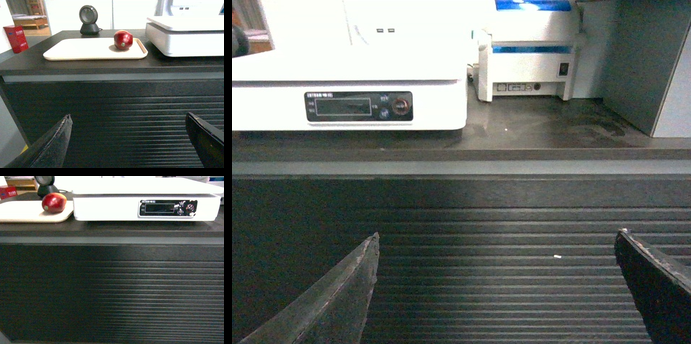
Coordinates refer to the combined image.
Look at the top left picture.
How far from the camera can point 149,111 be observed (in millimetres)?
400

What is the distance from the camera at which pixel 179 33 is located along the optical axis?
13.04 inches

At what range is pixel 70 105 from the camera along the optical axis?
1.281 feet

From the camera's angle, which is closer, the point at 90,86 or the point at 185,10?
the point at 90,86

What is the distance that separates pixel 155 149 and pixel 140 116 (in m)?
0.16

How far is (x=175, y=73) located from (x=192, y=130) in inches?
11.11

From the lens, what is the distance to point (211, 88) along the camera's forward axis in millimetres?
366

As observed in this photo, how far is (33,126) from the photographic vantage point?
1.415 ft

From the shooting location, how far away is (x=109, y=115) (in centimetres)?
40.6

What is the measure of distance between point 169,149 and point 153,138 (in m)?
0.09

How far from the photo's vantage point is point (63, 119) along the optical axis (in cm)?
9.0

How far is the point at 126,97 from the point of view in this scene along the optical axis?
37.9 cm

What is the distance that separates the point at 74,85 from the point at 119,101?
12.9 cm

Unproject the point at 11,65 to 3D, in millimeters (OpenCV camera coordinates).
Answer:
(-278, -58, 374)

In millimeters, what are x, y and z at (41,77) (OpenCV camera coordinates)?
(-191, -25, 362)

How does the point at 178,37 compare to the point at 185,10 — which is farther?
the point at 185,10

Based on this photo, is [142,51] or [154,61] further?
[142,51]
